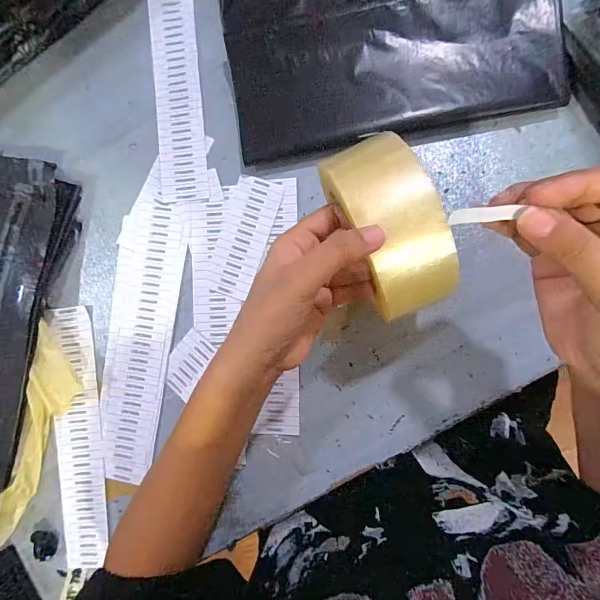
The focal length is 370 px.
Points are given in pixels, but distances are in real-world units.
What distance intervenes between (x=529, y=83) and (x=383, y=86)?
12.2 cm

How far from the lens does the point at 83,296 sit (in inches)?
13.76

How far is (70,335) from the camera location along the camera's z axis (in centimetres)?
34.4

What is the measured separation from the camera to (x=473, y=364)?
1.024ft

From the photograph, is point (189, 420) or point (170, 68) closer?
point (189, 420)

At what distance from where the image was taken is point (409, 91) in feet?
1.017

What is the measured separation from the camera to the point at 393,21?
31.1 centimetres

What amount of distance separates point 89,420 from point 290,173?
0.293m

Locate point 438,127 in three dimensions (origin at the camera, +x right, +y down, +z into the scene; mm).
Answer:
(120, -150, 315)

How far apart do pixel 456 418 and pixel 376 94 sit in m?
0.286

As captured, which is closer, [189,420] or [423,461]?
[189,420]

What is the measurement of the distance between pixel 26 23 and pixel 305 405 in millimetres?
416

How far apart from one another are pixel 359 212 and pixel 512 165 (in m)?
0.205

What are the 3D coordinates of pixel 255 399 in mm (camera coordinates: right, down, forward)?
(-29, 64, 238)

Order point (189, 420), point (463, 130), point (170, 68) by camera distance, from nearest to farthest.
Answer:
point (189, 420), point (463, 130), point (170, 68)

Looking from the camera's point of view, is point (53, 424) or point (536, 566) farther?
point (53, 424)

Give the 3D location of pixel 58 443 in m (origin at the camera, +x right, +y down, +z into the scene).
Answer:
(-0.223, 0.133, 0.343)

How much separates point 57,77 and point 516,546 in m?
0.534

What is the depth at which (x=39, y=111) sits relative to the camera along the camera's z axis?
357 millimetres

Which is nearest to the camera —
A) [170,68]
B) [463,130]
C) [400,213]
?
[400,213]

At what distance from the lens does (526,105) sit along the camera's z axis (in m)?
0.309

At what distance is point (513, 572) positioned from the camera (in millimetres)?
212

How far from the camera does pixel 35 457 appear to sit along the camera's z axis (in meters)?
0.336
